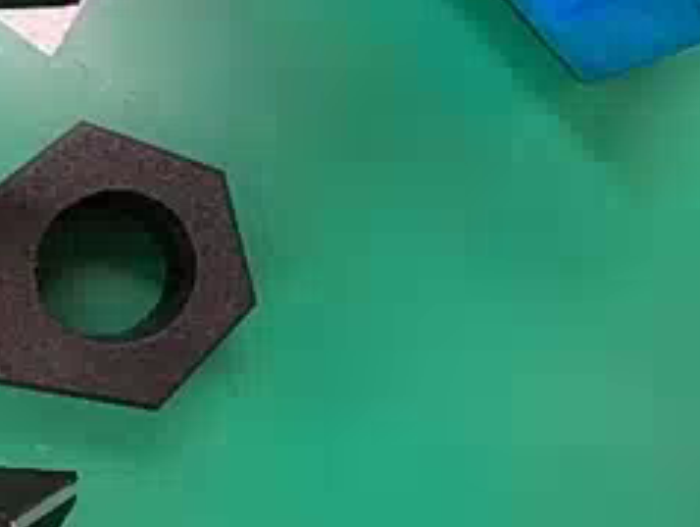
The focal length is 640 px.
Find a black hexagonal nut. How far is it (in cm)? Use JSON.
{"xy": [98, 169], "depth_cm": 20.5}
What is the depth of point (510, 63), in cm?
36.9
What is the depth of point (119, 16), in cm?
26.0
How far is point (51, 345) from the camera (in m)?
0.195
